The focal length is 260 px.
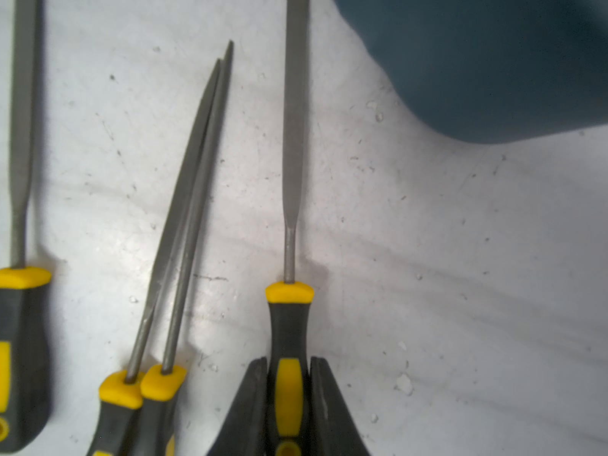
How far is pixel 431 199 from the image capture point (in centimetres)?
10.5

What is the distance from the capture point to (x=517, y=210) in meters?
0.109

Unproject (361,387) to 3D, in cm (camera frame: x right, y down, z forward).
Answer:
(2.3, 6.1, 10.6)

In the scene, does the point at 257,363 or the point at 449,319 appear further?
the point at 449,319

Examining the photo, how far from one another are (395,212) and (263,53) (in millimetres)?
76

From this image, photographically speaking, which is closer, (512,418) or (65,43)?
(65,43)

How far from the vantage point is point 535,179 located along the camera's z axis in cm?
10.9

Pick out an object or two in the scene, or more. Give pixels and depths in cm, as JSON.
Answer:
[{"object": "single", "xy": [23, 118], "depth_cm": 8.7}]

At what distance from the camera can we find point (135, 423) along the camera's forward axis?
87 mm

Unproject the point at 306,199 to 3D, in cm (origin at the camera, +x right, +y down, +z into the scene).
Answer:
(0.1, -1.0, 10.0)

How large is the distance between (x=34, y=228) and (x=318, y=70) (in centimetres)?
12.1

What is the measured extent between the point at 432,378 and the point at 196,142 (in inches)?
5.10

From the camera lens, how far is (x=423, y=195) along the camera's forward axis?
105mm

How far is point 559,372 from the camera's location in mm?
115

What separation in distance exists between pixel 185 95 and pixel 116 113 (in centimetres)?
2.6

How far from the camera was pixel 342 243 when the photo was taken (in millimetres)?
102

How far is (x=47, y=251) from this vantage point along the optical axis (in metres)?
0.091
